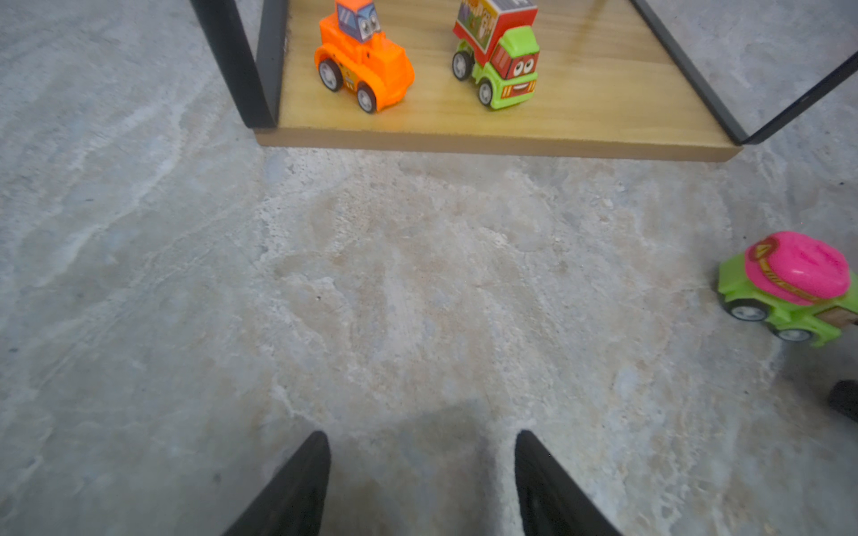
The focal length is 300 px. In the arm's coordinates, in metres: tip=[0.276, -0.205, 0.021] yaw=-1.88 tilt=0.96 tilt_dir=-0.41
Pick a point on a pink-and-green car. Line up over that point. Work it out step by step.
Pink-and-green car: pixel (773, 293)
Going straight down, the gripper lands at: (415, 447)
Error right in the picture ≈ 0.153 m
Error up in the picture ≈ 0.053 m
Picture right, in the arm's axes = (cos(yaw), sin(yaw)) = (cos(-1.88), sin(-1.88)) = (-0.304, -0.953)
Picture up, in the arm's axes = (-sin(yaw), cos(yaw)) = (0.953, -0.304)
Move = error right × picture right + error up × picture up = 0.153 × (-0.304, -0.953) + 0.053 × (0.953, -0.304) = (0.004, -0.162) m
New position = tip + move = (0.276, -0.205) + (0.004, -0.162) = (0.280, -0.367) m
Length of the move = √(0.004² + (-0.162)²) = 0.162 m
Lined up already (within 0.02 m)? 0.162 ≥ 0.02, so no
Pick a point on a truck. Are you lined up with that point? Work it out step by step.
Truck: pixel (496, 56)
Going straight down, the gripper lands at: (415, 447)
Error right in the picture ≈ 0.036 m
Error up in the picture ≈ 0.163 m
Picture right, in the arm's axes = (cos(yaw), sin(yaw)) = (cos(-1.88), sin(-1.88)) = (-0.304, -0.953)
Picture up, in the arm's axes = (-sin(yaw), cos(yaw)) = (0.953, -0.304)
Move = error right × picture right + error up × picture up = 0.036 × (-0.304, -0.953) + 0.163 × (0.953, -0.304) = (0.144, -0.084) m
New position = tip + move = (0.276, -0.205) + (0.144, -0.084) = (0.420, -0.289) m
Length of the move = √(0.144² + (-0.084)²) = 0.167 m
Lined up (within 0.02 m)? 0.167 ≥ 0.02, so no
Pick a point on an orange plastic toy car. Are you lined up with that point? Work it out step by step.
Orange plastic toy car: pixel (362, 60)
Going straight down, the gripper lands at: (415, 447)
Error right in the picture ≈ -0.030 m
Error up in the picture ≈ 0.149 m
Picture right, in the arm's axes = (cos(yaw), sin(yaw)) = (cos(-1.88), sin(-1.88)) = (-0.304, -0.953)
Picture up, in the arm's axes = (-sin(yaw), cos(yaw)) = (0.953, -0.304)
Move = error right × picture right + error up × picture up = -0.030 × (-0.304, -0.953) + 0.149 × (0.953, -0.304) = (0.151, -0.017) m
New position = tip + move = (0.276, -0.205) + (0.151, -0.017) = (0.427, -0.222) m
Length of the move = √(0.151² + (-0.017)²) = 0.152 m
Lined up (within 0.02 m)? 0.152 ≥ 0.02, so no
